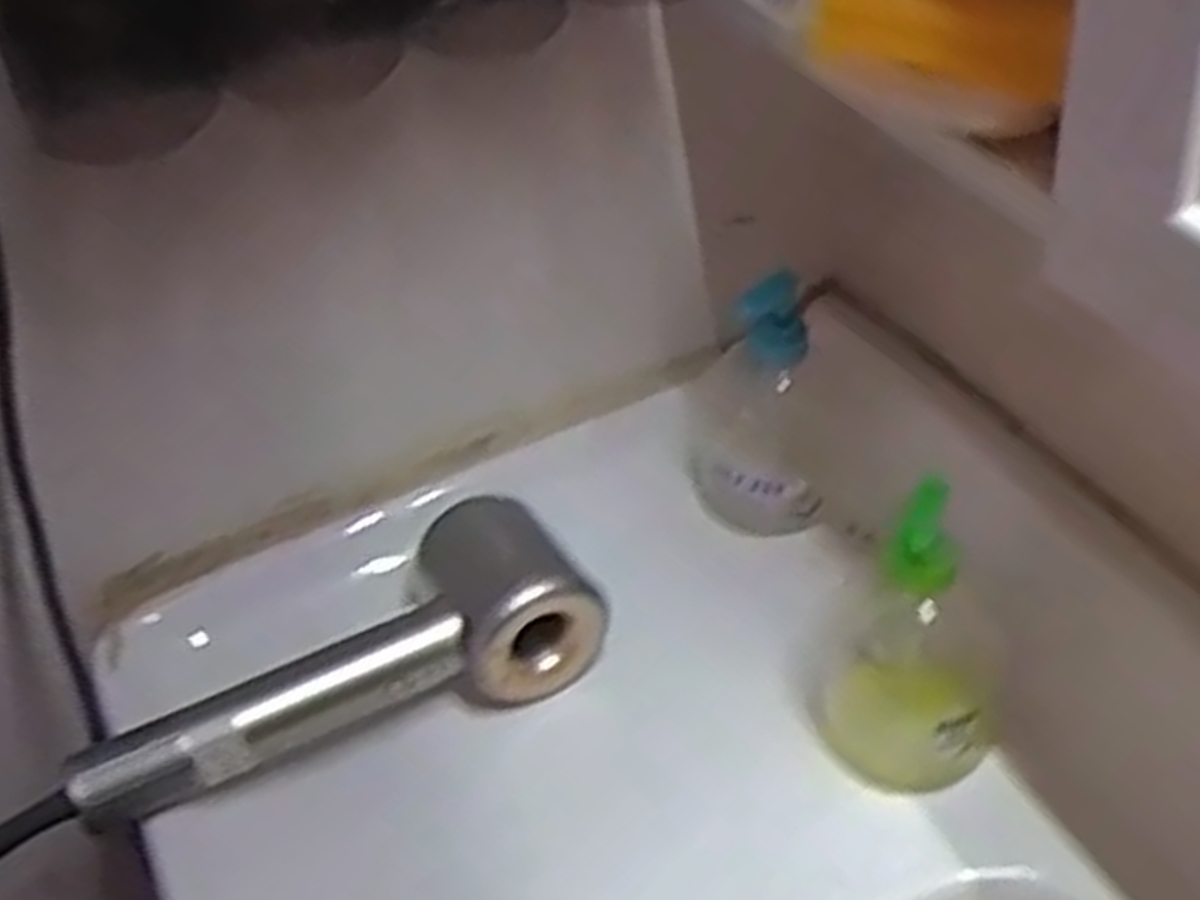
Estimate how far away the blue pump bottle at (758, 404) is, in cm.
77.4
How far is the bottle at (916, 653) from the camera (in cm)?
64.6
